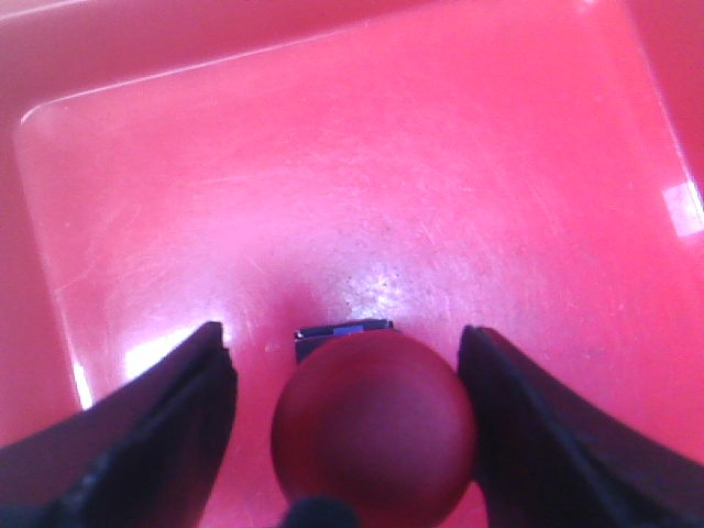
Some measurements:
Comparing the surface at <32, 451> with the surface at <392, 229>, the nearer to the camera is the surface at <32, 451>.
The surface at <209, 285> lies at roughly 0.17 metres from the camera.
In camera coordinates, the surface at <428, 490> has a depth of 0.09 metres.
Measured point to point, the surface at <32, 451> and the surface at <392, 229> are 0.13 metres apart.
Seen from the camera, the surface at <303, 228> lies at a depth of 0.18 metres.
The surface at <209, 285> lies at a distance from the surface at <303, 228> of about 0.04 metres.
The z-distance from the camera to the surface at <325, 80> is 0.19 metres.
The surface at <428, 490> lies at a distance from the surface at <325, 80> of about 0.14 metres.
